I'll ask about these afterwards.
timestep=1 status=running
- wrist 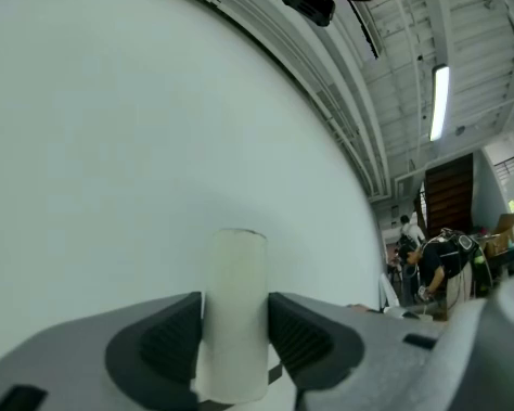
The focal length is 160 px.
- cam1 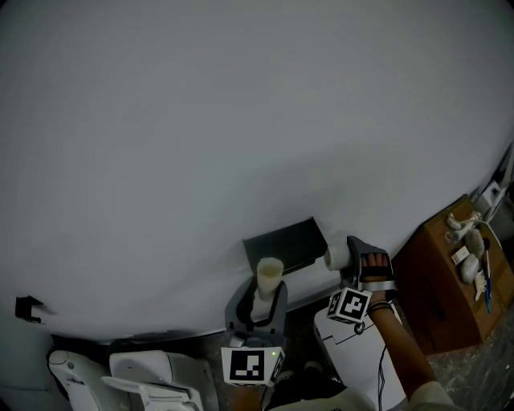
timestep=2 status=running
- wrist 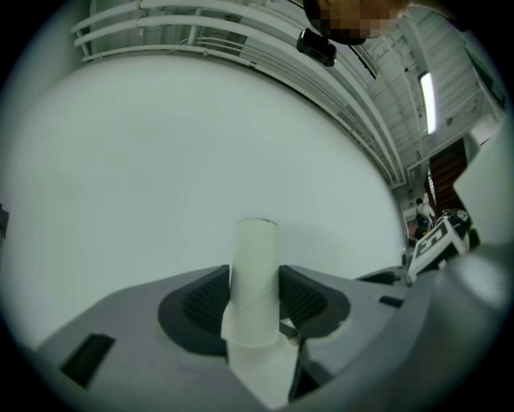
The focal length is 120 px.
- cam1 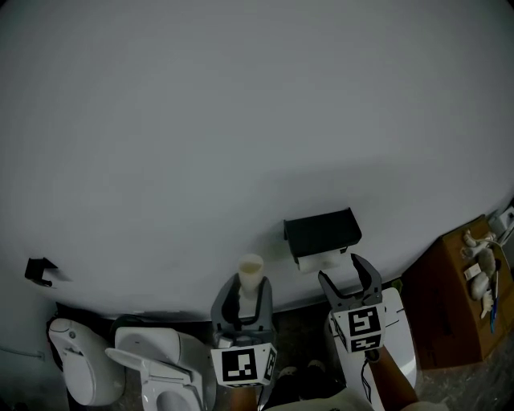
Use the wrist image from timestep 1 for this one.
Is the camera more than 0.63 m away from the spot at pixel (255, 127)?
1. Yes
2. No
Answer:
2
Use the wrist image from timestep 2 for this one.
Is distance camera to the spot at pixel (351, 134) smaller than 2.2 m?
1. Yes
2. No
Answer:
1
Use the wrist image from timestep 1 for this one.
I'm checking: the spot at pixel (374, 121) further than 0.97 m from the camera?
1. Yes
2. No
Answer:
1
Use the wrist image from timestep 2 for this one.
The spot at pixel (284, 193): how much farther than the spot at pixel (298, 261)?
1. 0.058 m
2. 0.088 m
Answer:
1
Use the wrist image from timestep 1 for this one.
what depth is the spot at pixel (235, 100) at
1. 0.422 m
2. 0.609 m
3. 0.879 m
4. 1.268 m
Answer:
1
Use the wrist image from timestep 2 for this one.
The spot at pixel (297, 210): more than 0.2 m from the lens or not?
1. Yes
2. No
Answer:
1
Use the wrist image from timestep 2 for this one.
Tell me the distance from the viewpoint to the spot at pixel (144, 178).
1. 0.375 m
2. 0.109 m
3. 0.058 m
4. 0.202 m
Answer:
4
